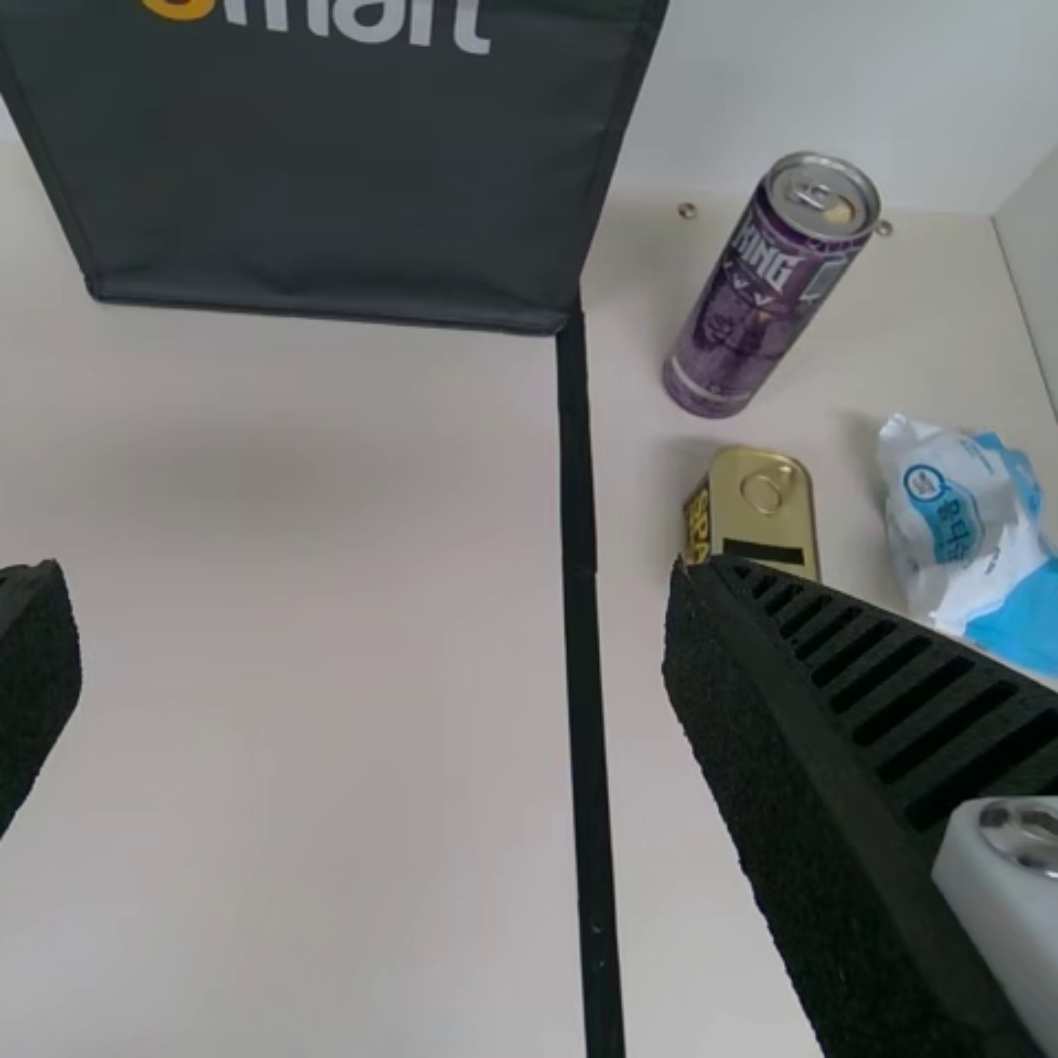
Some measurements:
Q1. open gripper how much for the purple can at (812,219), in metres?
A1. 0.054

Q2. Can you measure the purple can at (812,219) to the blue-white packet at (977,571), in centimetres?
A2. 19.0

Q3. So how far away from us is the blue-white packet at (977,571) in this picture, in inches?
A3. 16.6

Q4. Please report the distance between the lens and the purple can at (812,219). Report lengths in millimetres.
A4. 392

